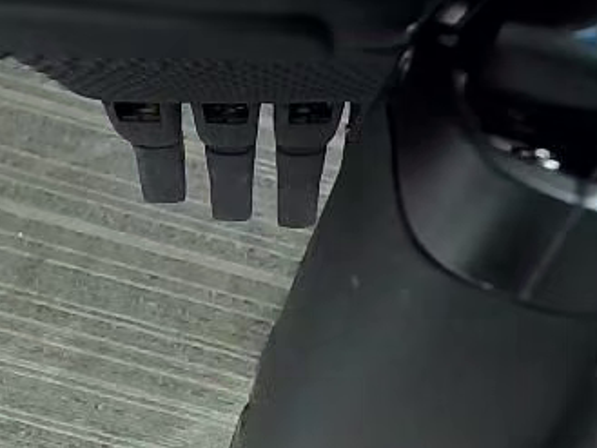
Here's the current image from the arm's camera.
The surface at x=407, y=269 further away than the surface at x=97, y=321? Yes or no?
no

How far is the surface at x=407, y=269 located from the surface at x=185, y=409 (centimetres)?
around 52.4 cm

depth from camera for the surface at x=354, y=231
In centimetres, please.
around 6.8 cm

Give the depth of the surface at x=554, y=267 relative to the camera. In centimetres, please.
around 5.8 cm

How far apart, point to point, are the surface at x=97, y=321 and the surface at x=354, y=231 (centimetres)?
around 51.9 cm

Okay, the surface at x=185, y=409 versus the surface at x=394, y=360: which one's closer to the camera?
the surface at x=394, y=360

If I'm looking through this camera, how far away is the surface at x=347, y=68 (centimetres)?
around 7.0 cm

